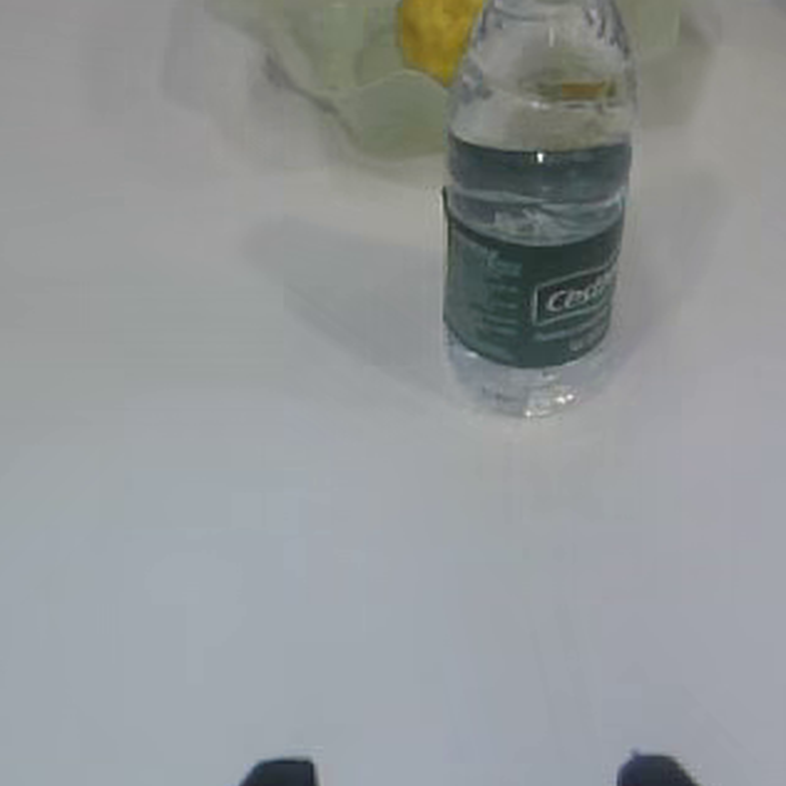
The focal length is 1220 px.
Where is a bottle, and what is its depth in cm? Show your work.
Position in the image: (545, 85)
Edges: (449, 186), (625, 195)
Size in the image = √((625 − 449)² + (195 − 186)²) = 176 px
Physical size ≈ 5.5 cm
Depth = focal length × physical size / size in the image = 1220 × 5.5 / 176 = 38.1 cm
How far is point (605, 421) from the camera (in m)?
0.445
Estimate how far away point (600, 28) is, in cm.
35.0
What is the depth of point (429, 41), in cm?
53.1
